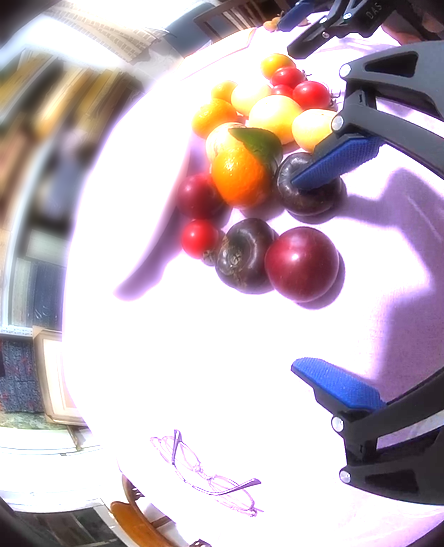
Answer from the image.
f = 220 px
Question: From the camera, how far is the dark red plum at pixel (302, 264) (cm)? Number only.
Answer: 9.5

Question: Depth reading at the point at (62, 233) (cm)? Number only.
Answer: 115.3

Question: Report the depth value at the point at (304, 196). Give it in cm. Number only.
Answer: 11.4

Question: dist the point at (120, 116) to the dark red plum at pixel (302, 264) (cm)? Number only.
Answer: 166.2

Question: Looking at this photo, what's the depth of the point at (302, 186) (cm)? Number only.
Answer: 10.8

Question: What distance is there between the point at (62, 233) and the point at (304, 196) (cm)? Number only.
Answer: 156.5

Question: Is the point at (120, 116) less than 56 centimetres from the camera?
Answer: no

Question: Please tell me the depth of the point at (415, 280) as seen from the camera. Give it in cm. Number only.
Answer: 8.3

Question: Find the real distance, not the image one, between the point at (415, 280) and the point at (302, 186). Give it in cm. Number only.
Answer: 8.6

